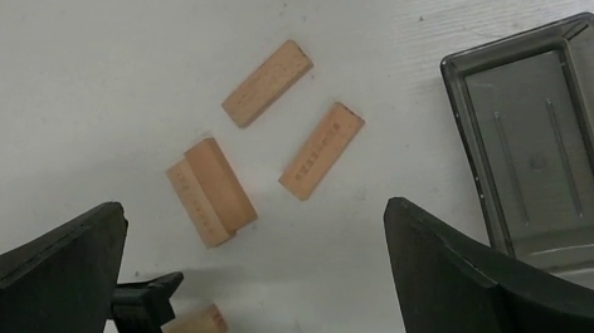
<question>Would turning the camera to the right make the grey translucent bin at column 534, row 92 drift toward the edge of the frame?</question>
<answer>no</answer>
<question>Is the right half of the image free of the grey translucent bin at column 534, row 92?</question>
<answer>no</answer>
